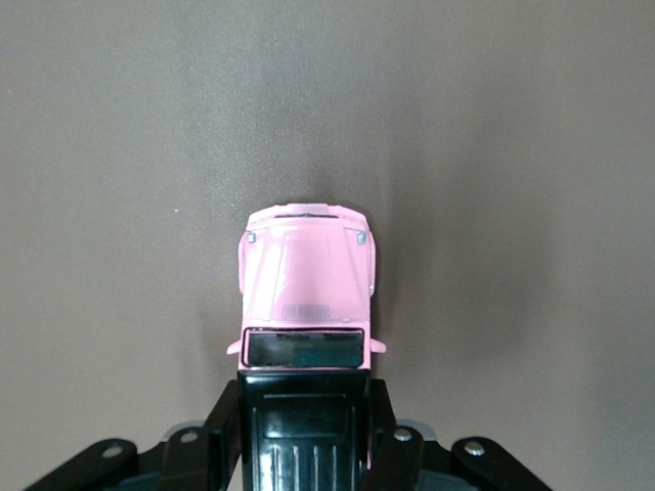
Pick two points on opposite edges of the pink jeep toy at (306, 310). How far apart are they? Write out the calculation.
Real size ~ 5.9 cm
Endpoints: (306, 204), (306, 368)
Size in pixels = 368 - 204 = 164 px
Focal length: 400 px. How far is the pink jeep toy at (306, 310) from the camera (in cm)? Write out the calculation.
Depth = focal length * real size / size in pixels = 400 * 5.9 / 164 = 14.4 cm
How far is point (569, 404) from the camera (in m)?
0.180
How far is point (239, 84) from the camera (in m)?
0.157
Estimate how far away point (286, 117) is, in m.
0.159
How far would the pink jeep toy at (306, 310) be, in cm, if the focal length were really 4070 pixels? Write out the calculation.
Depth = focal length * real size / size in pixels = 4070 * 5.9 / 164 = 146.4 cm
